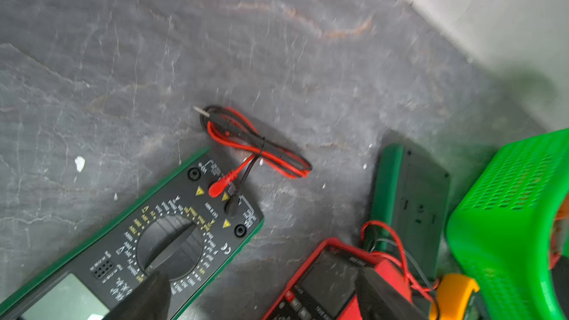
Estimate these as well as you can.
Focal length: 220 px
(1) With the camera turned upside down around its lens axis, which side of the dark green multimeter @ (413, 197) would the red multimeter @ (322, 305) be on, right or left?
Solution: Right
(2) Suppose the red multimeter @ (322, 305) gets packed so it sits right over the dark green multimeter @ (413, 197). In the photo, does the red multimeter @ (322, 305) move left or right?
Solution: Right
